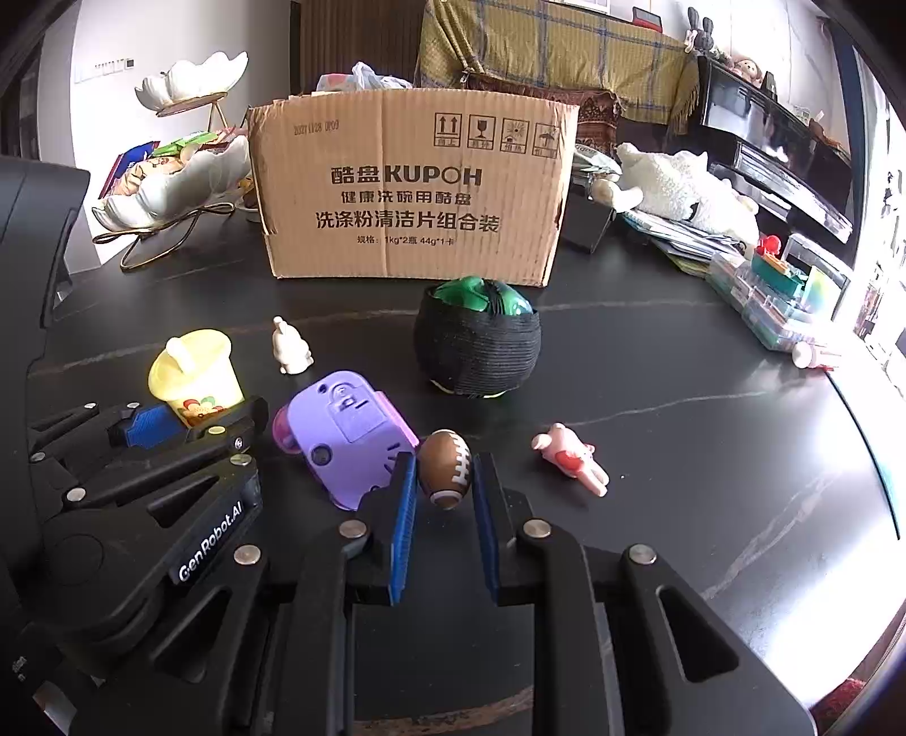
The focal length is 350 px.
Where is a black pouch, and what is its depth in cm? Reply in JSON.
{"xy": [473, 354], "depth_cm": 14.6}
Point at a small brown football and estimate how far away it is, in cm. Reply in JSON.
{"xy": [445, 458], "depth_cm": 11.4}
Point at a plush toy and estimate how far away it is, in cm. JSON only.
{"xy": [678, 187], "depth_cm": 35.1}
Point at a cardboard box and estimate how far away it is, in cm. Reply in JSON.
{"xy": [391, 182], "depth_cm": 21.4}
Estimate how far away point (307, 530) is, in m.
0.127
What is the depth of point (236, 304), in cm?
24.8
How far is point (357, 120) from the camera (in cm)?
18.0
